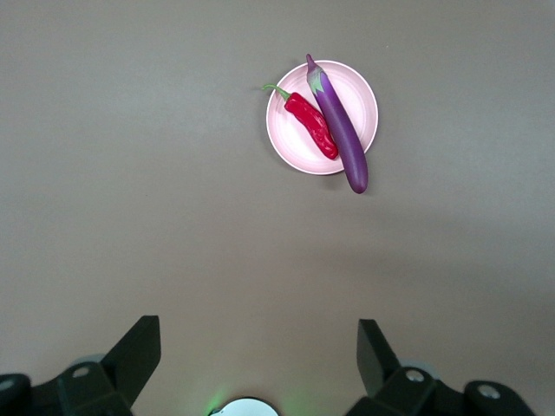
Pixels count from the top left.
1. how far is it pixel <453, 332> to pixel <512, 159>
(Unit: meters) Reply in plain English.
About 0.358 metres, straight-line.
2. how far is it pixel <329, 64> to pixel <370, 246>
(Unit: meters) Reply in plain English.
About 0.348 metres, straight-line.
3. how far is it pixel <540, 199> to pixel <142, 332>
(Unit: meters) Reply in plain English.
About 0.746 metres, straight-line.
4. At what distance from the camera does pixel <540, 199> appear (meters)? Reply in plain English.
Approximately 0.633 metres.
